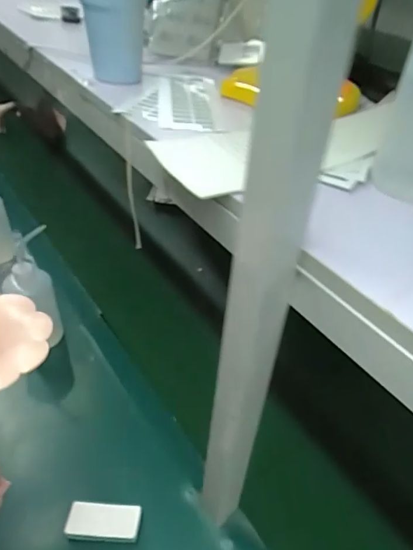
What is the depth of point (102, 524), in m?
0.560
